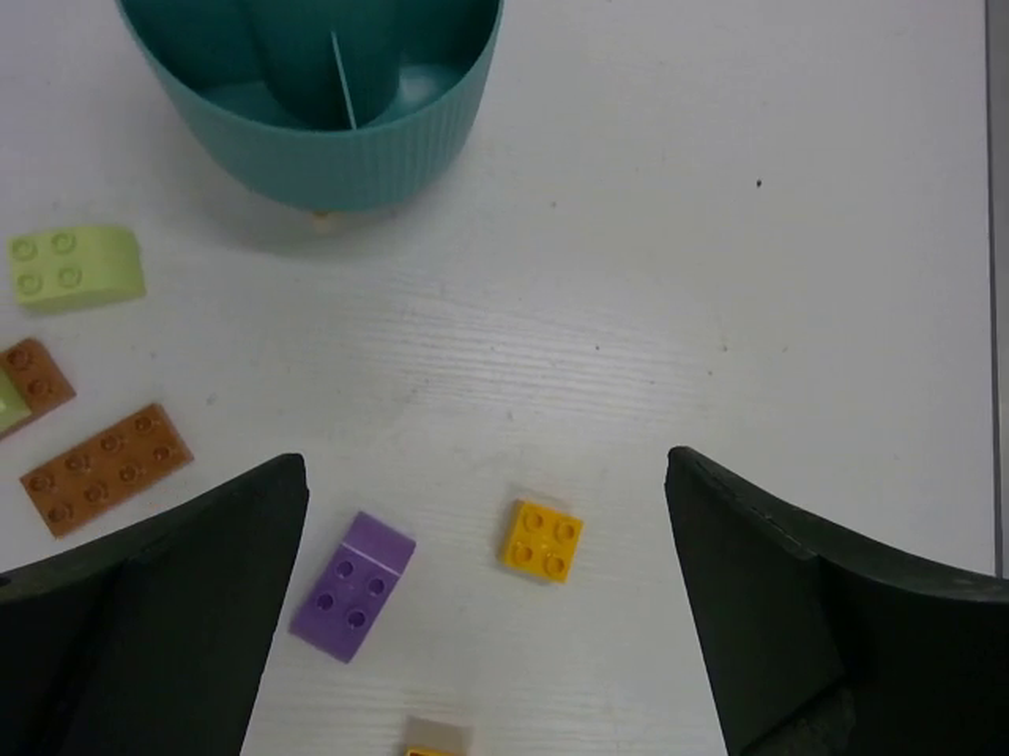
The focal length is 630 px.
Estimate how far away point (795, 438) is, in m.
0.347
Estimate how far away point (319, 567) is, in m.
0.294
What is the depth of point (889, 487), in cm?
35.3
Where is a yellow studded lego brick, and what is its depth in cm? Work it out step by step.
Pixel: (541, 544)
Opposite edges: (509, 531), (575, 553)
Span in pixels = √((575 − 509)² + (553 − 531)²) = 70 px
Physical span ≈ 3.3 cm
Distance = focal length × physical span ÷ span in pixels = 630 × 3.3 ÷ 70 = 29.7 cm
